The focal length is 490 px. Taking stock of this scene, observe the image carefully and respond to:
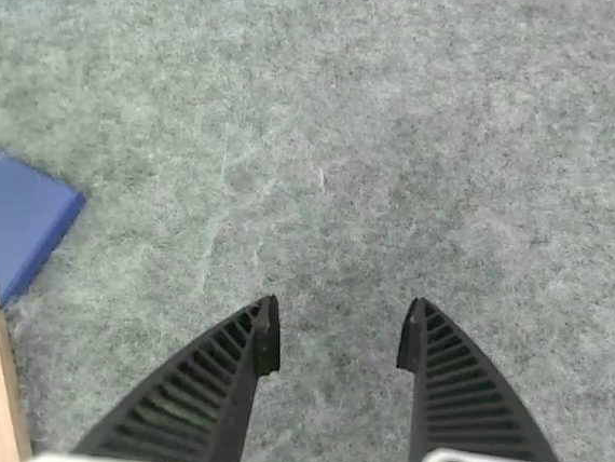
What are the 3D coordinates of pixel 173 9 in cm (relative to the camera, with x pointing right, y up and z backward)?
(-6.1, 10.1, -22.3)

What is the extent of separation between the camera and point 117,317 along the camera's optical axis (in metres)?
0.18

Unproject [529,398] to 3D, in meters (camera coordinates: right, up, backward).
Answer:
(0.080, -0.061, -0.179)

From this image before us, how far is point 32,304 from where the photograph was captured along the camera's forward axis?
6.98 inches

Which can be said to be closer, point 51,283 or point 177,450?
point 177,450

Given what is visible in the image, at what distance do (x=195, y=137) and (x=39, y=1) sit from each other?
100 mm

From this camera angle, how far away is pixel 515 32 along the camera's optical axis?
230 millimetres

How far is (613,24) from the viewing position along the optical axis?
0.771ft

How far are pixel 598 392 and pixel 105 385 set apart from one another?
177 millimetres

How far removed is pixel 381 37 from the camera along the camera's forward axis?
226mm

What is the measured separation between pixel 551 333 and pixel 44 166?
0.21 meters

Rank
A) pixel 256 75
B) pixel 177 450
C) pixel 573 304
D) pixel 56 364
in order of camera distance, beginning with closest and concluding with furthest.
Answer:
pixel 177 450 < pixel 56 364 < pixel 573 304 < pixel 256 75

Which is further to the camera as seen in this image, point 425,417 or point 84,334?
point 84,334

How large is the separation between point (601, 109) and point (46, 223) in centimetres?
23.5

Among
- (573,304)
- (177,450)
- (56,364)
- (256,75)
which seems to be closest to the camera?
(177,450)

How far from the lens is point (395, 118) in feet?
0.69

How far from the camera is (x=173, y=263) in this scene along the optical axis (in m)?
0.18

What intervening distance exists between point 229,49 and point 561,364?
18.6cm

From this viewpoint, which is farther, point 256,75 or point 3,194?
point 256,75

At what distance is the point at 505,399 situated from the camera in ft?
0.31

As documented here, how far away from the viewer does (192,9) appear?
22.4 centimetres

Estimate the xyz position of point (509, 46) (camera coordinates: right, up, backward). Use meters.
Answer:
(0.093, 0.085, -0.227)

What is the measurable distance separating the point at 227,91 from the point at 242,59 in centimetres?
1.7
